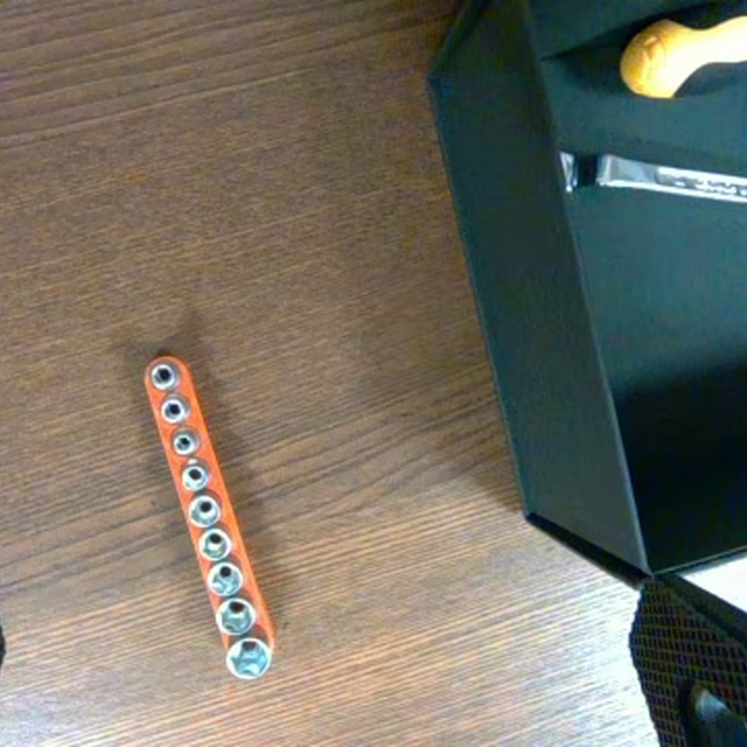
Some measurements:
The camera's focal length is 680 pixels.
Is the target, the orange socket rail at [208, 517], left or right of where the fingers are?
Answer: left
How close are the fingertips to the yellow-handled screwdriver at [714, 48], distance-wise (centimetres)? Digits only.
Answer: 25.3
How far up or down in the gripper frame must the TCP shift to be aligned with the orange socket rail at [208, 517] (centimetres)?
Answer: 7.9 down
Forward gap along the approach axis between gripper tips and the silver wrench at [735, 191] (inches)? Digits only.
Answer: 8.0
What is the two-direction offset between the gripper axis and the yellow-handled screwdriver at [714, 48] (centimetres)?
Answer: 14.2 right / 7.2 up
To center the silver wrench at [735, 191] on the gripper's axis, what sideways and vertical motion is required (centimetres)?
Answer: 16.6 right / 2.0 up
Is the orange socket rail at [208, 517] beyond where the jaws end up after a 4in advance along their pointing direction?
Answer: yes
